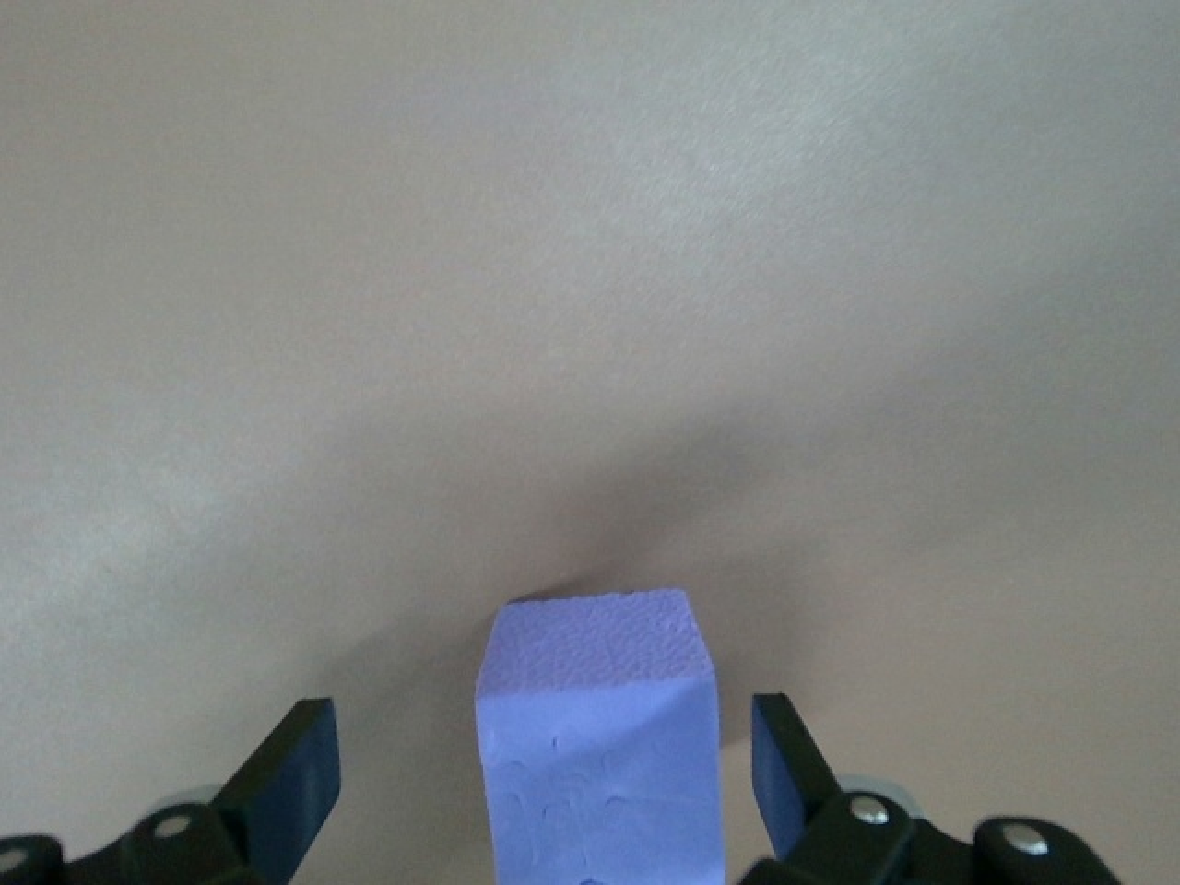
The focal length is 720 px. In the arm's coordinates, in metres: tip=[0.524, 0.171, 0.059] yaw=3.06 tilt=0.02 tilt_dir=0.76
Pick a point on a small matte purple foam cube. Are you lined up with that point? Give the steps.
Small matte purple foam cube: at (596, 696)
Going straight down, the gripper lands at: (548, 700)
Offset right in the image ~ 0.012 m
Offset up in the image ~ 0.002 m
Image right, in the arm's axes = (cos(yaw), sin(yaw)) = (cos(3.06), sin(3.06)) = (-0.997, 0.082)
Image up, in the arm's axes = (-sin(yaw), cos(yaw)) = (-0.082, -0.997)
Move = offset right * image right + offset up * image up = 0.012 * (-0.997, 0.082) + 0.002 * (-0.082, -0.997) = (-0.012, -0.001) m
Target = tip + move = (0.524, 0.171) + (-0.012, -0.001) = (0.512, 0.170) m
Distance to move = sqrt((-0.012)**2 + (-0.001)**2) = 0.012 m
Lined up (within 0.02 m)? 0.012 < 0.02, so yes
